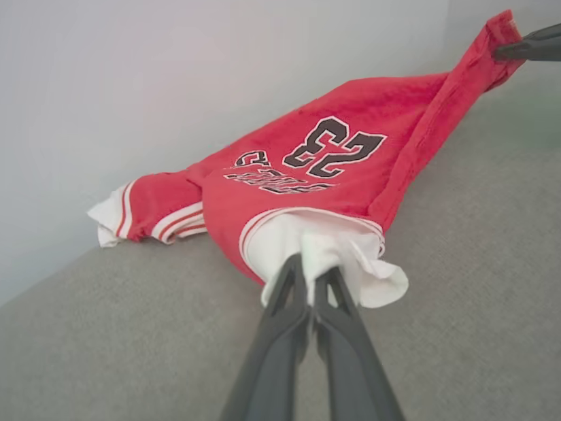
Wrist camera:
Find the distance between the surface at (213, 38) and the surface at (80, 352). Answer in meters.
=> approx. 0.386 m
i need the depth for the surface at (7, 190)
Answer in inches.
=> approx. 17.5 in
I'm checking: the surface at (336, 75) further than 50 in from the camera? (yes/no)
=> no
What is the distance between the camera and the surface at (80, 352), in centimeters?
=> approx. 30.4 cm
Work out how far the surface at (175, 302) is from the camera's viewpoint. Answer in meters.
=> approx. 0.314 m
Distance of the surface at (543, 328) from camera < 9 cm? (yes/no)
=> no
